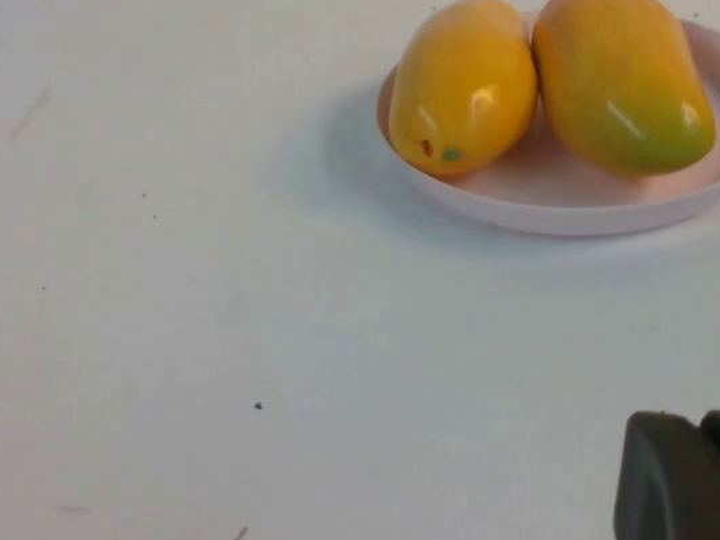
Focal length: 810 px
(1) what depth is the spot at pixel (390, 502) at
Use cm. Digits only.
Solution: 25
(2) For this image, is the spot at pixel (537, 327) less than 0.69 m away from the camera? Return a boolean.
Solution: True
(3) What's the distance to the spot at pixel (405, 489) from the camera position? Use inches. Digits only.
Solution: 10
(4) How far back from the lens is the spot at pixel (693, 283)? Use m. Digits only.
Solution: 0.31
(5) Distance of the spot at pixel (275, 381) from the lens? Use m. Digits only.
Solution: 0.29
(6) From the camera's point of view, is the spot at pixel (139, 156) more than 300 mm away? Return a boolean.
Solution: True
